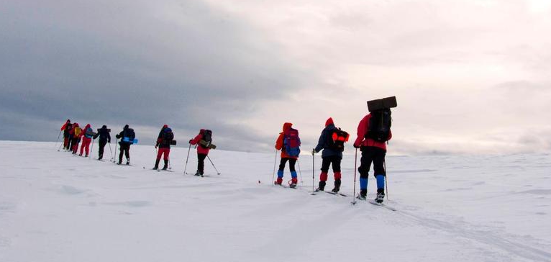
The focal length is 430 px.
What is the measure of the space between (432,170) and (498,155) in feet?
19.9

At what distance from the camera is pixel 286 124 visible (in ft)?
41.9

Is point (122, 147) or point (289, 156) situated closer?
point (289, 156)

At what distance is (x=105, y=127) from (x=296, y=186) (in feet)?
43.2

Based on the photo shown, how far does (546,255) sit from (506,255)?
581 mm

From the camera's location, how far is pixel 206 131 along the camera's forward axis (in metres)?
15.5

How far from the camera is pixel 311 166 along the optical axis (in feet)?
68.6

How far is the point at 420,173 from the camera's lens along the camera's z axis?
15.9 meters

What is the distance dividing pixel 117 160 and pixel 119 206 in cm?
1498

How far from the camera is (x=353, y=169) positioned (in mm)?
18144

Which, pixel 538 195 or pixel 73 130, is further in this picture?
pixel 73 130

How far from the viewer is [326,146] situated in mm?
11104

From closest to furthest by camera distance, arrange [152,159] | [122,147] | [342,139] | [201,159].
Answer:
[342,139] < [201,159] < [122,147] < [152,159]

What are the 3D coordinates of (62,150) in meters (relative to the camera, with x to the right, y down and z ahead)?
(-12.96, 1.14, 27.35)

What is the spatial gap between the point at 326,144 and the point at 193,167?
1091 centimetres

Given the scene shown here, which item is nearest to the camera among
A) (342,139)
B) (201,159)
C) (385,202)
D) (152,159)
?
(385,202)

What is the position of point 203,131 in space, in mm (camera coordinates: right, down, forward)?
(-2500, 9, 15432)

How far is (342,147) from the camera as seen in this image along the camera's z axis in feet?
36.4

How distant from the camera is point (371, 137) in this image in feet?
30.5

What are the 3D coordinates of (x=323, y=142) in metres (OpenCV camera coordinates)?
(1.24, 0.29, 11.13)

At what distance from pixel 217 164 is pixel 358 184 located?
32.5ft

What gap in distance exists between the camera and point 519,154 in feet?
66.1
